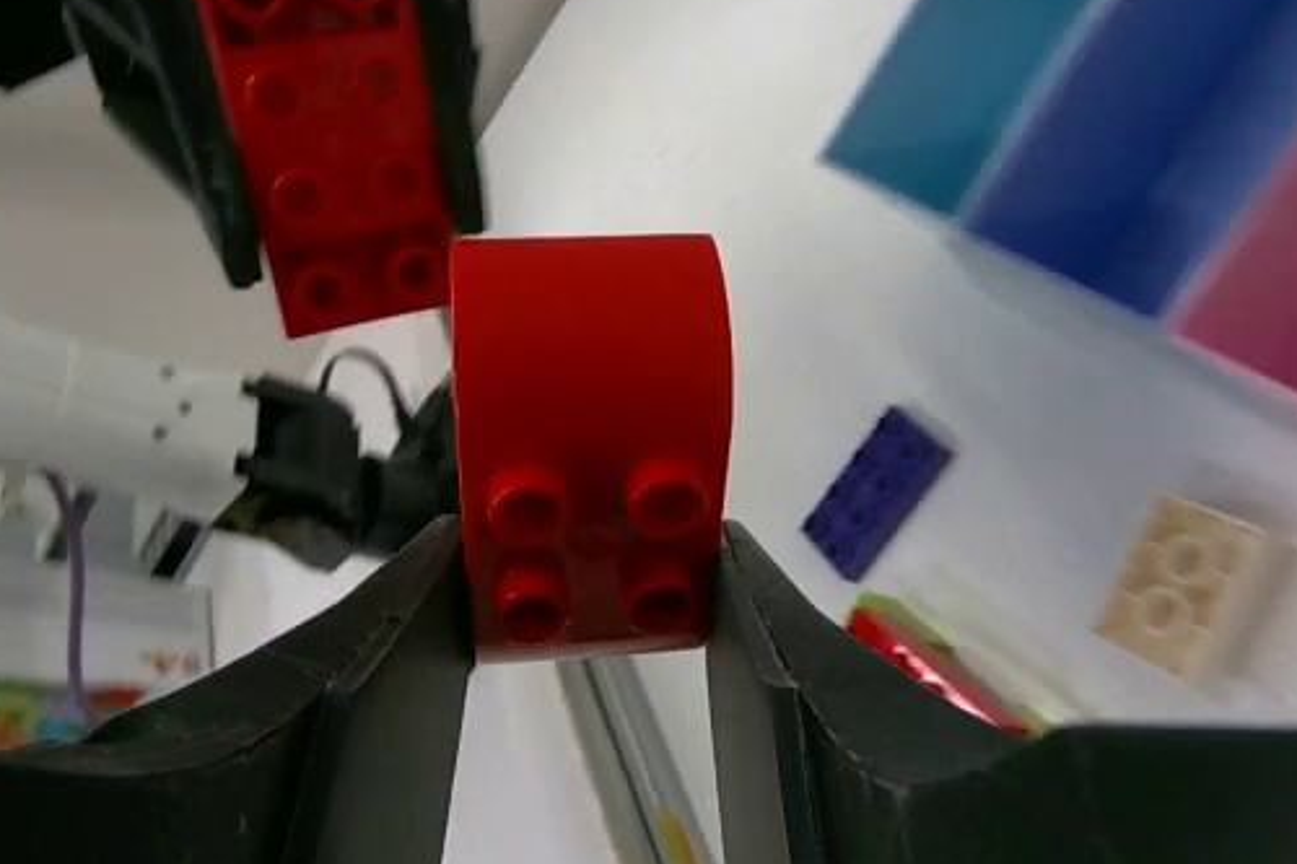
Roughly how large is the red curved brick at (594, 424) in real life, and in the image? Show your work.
Physical size ≈ 5.4 cm
Edges: (588, 236), (602, 653)
Size in pixels = sqrt((602 - 588)^2 + (653 - 236)^2) = 417 px
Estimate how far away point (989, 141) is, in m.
0.388
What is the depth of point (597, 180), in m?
0.620
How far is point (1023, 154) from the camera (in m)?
0.300
